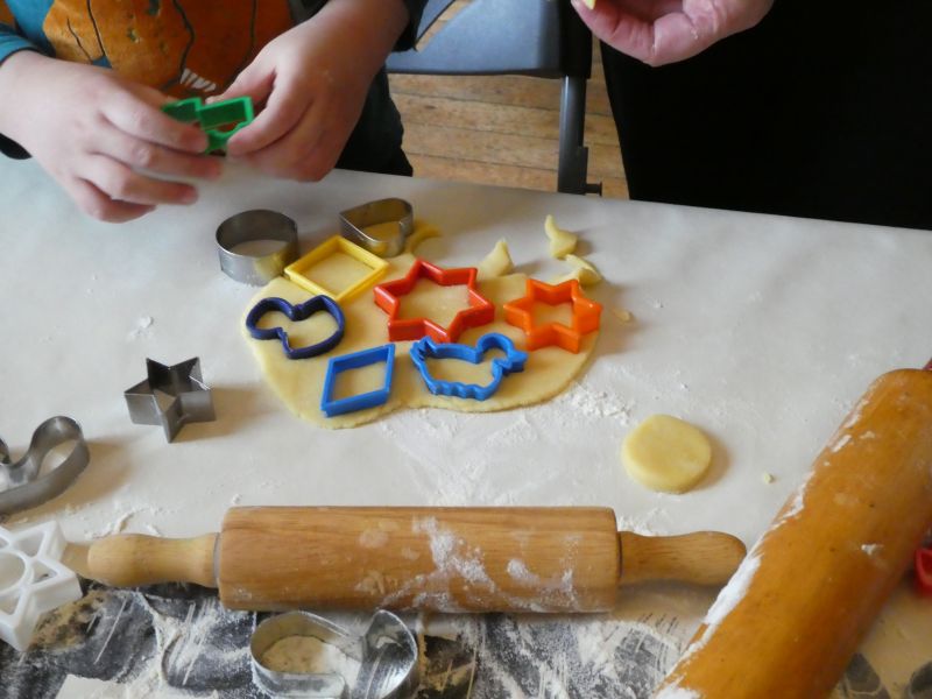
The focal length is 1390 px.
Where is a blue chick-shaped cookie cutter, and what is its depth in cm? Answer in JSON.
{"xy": [471, 357], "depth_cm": 97.9}
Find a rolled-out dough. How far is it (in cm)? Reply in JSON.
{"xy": [408, 378], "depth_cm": 97.0}
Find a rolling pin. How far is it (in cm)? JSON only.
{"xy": [414, 558], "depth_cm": 82.2}
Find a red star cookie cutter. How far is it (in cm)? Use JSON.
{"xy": [425, 324], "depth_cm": 99.3}
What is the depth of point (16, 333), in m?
0.996
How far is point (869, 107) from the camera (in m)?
1.284
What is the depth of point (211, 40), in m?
1.153
